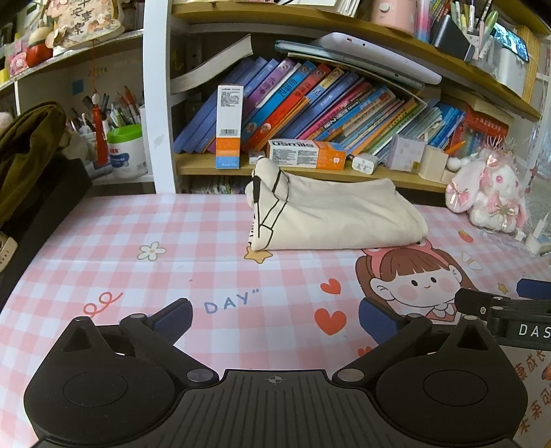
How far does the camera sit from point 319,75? Roughly 402 millimeters.
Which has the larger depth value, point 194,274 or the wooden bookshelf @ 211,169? The wooden bookshelf @ 211,169.
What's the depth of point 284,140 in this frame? Roughly 455 millimeters.
